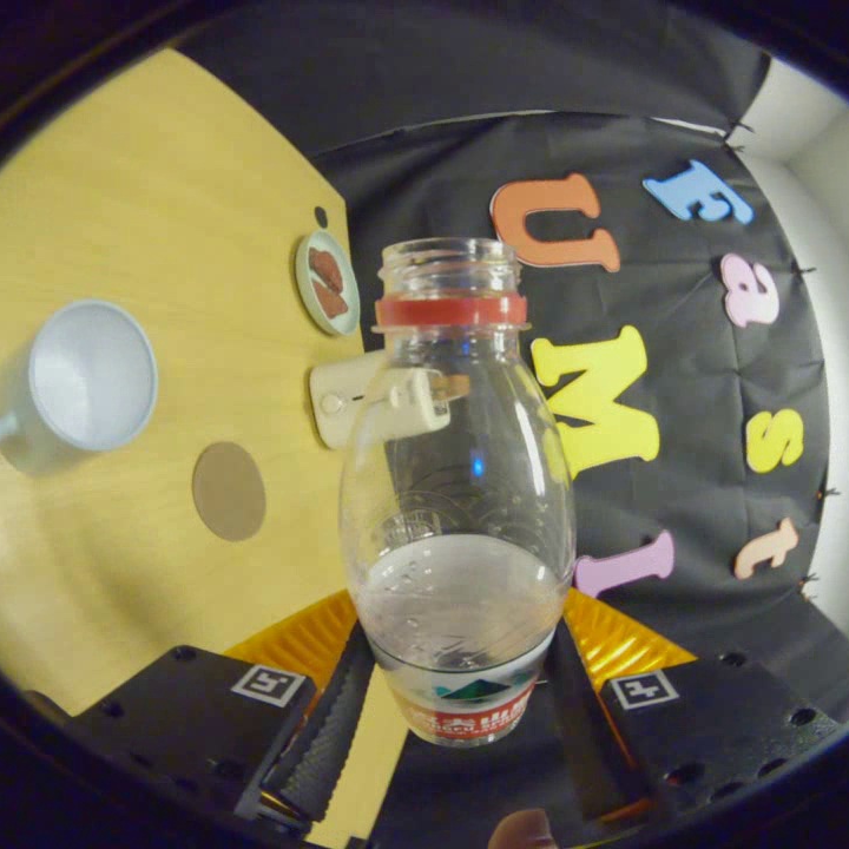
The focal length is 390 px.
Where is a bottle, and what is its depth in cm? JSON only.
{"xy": [458, 514], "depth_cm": 8.4}
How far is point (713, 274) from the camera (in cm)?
83.7
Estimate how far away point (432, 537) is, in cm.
8.4
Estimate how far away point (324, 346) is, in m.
0.627
